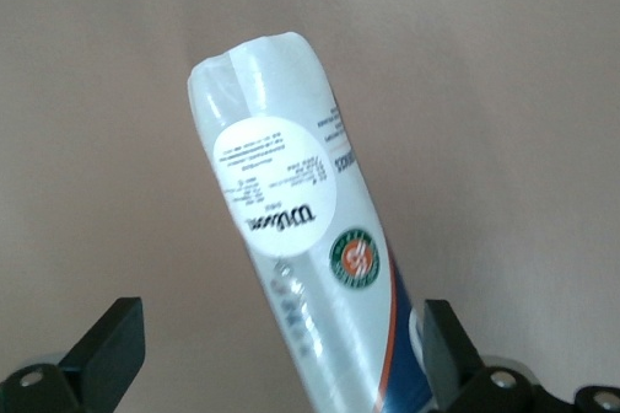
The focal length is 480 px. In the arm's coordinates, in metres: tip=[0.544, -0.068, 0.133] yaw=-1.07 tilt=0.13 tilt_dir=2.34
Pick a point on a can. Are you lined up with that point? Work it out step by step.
Can: at (298, 253)
Spot straight below the gripper: (309, 259)
Offset right in the picture ≈ -0.005 m
Offset up in the picture ≈ 0.003 m
Picture right, in the arm's axes = (cos(yaw), sin(yaw)) = (cos(-1.07), sin(-1.07)) = (0.480, -0.877)
Picture up, in the arm's axes = (-sin(yaw), cos(yaw)) = (0.877, 0.480)
Move = offset right × picture right + offset up × picture up = -0.005 × (0.480, -0.877) + 0.003 × (0.877, 0.480) = (0.000, 0.006) m
Goal = tip + move = (0.544, -0.068) + (0.000, 0.006) = (0.544, -0.062) m
Length of the move = √(0.000² + 0.006²) = 0.006 m
Lined up (within 0.02 m)? 0.006 < 0.02, so yes
